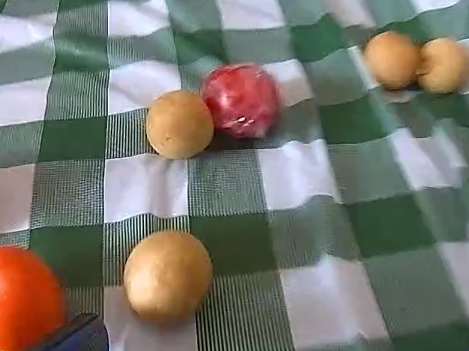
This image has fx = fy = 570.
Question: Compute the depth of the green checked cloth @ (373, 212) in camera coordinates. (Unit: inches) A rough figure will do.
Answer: 8 in

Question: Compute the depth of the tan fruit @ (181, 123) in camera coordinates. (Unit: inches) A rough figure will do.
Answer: 8 in

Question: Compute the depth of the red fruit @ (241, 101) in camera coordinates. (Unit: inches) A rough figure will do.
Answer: 8 in

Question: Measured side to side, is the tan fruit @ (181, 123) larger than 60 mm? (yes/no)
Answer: No

